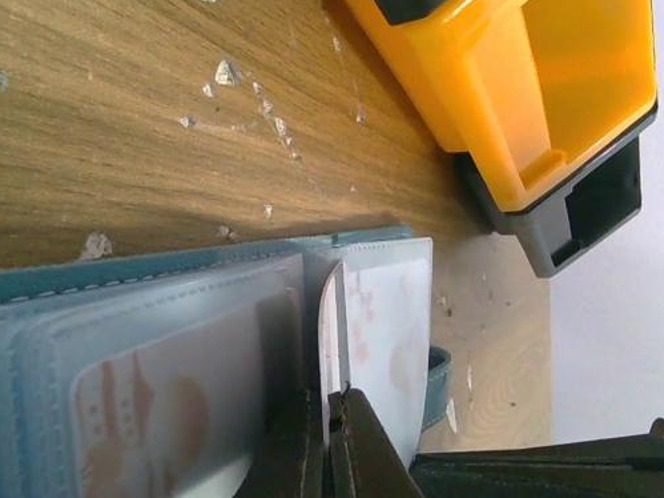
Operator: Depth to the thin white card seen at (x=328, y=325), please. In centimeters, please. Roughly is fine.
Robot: That's 11 centimeters.
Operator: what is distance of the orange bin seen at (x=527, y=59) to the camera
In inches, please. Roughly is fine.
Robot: Its depth is about 5 inches.
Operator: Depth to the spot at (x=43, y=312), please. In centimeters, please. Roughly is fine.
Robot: That's 6 centimeters.
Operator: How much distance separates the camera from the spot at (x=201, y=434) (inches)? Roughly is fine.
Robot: Roughly 3 inches.
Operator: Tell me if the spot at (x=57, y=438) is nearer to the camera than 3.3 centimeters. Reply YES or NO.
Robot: NO
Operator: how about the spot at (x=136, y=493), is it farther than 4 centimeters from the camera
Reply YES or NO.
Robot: YES
